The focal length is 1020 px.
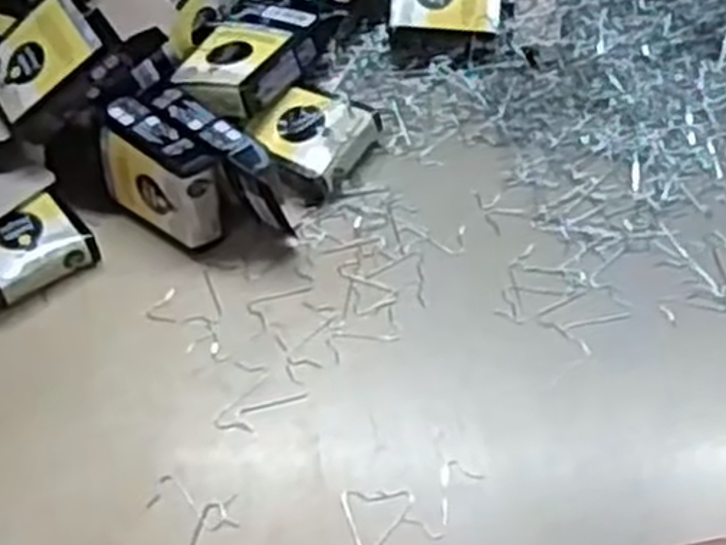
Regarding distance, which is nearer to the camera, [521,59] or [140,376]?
[140,376]

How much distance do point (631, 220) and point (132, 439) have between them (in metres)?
0.268

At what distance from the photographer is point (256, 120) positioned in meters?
0.548

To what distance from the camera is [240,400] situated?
484 mm

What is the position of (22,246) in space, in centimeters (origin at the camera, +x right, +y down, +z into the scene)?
(-16.9, -1.3, 52.5)

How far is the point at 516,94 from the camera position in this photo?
1.854 ft

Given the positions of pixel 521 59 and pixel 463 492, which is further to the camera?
pixel 521 59

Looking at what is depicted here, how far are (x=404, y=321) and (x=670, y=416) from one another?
13.4 centimetres

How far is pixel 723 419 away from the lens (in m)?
0.454

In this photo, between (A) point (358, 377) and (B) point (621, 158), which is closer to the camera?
(A) point (358, 377)

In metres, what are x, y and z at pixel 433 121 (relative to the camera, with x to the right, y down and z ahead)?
(0.040, -0.085, 0.573)

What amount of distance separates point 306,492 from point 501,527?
0.285ft

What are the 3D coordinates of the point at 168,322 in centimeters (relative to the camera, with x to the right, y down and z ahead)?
(-9.5, 2.5, 51.4)

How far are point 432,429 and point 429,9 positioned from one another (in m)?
0.252

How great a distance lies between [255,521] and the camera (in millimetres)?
451

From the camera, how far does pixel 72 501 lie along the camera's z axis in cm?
46.4

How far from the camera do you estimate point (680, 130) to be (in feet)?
1.793

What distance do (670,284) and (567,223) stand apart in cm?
6.2

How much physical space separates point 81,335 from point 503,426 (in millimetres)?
213

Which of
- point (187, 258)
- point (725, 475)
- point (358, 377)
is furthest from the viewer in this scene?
point (187, 258)

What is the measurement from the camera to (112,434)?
0.482m

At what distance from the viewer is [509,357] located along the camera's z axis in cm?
48.2

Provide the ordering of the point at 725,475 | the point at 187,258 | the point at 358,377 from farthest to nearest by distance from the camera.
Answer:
the point at 187,258
the point at 358,377
the point at 725,475
